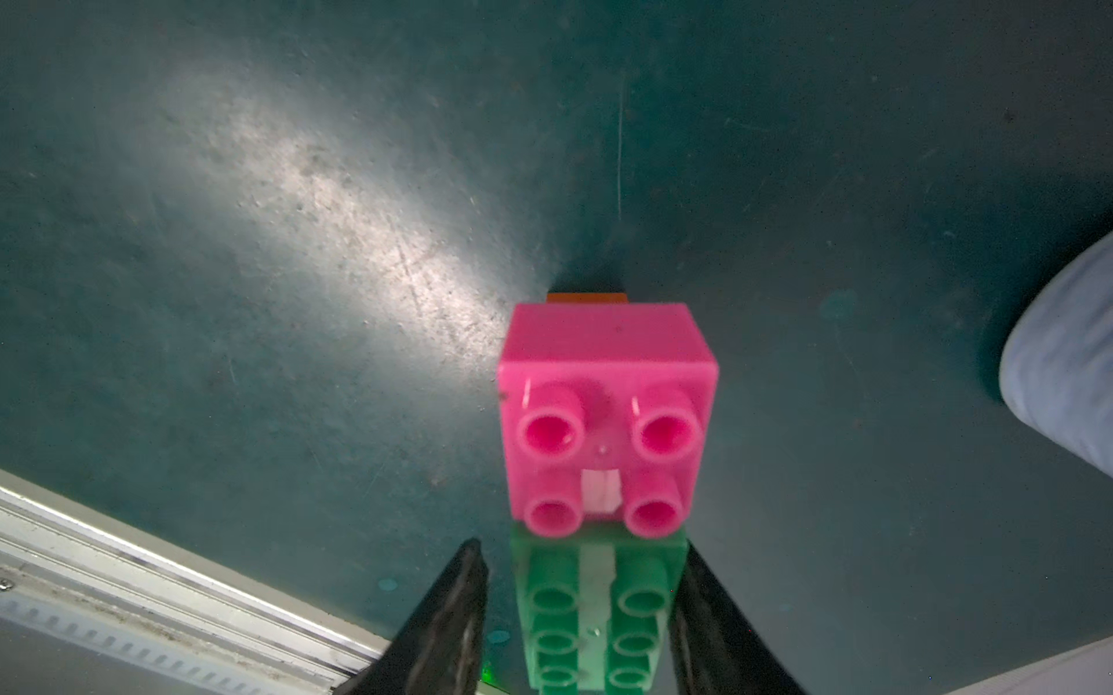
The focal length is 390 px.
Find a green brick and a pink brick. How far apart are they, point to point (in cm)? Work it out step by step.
Green brick: at (597, 580), depth ≈ 7.7 cm
Pink brick: at (608, 372), depth ≈ 6.0 cm
Difference in the image plane ≈ 3.9 cm
Depth difference = 7.7 - 6.0 = 1.7 cm
Total distance = √(difference in the image plane² + depth difference²) = √(3.9² + 1.7²) = 4.3 cm
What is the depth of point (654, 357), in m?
0.061
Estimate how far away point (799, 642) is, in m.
0.279
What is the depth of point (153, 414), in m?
0.185
